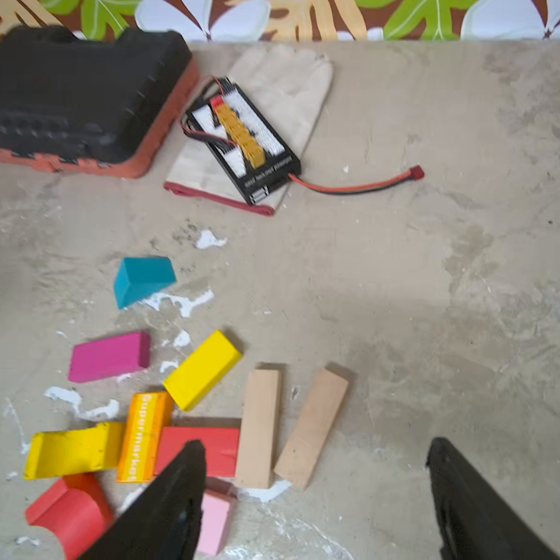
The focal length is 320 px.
Q: Moving forward 200 mm along where it's aimed, does the hand stay short of the orange block at [152, 405]? Reply YES or NO.
A: NO
Q: I need to point straight at the red block at [71, 510]. How much left/right, how much up/down? Roughly is fine.
A: I'd say 168 mm to the left and 146 mm down.
Q: Is the tool tip left of the orange block at [152, 405]? Reply YES or NO.
A: NO
Q: find the forward offset of the red block at [71, 510] from the fingertips along the gripper's axis
Roughly is fine.
A: 68 mm.
